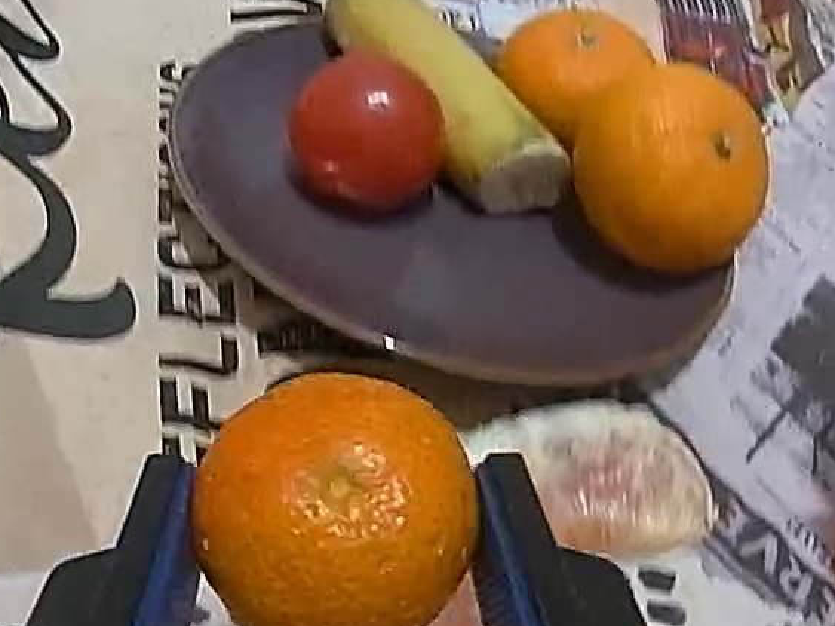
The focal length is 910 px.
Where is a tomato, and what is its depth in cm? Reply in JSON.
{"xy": [367, 125], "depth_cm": 27.1}
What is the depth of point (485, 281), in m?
0.283
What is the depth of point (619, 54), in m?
0.316
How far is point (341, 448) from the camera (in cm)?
10.5
